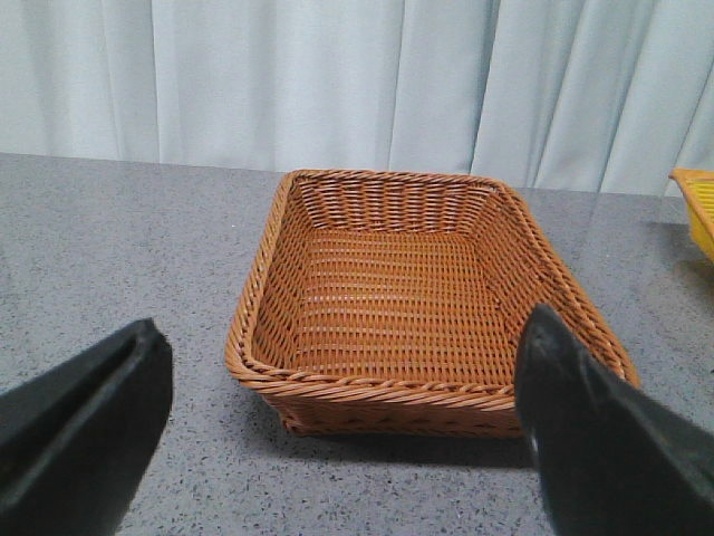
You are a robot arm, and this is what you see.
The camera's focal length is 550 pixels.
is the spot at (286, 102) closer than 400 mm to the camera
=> nope
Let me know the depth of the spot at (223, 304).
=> approx. 471 mm
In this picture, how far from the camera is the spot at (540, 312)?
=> approx. 101 mm
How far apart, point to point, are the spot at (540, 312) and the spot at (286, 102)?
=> approx. 679 mm
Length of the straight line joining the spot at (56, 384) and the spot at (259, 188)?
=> approx. 652 mm
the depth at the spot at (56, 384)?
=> approx. 73 mm
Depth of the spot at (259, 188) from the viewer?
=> approx. 713 mm
